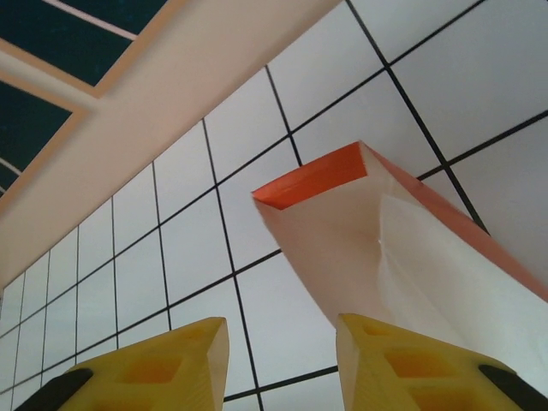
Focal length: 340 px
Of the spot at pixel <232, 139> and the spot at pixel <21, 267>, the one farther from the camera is the spot at pixel <21, 267>.
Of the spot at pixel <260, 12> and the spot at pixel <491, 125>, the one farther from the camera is the spot at pixel <260, 12>.
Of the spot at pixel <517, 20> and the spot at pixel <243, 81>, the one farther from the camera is the spot at pixel <243, 81>.
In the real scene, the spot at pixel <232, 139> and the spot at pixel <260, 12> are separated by 124 mm, point to point.
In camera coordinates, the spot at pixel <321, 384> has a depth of 243 mm.
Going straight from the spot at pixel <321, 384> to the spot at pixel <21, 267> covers 628 mm.
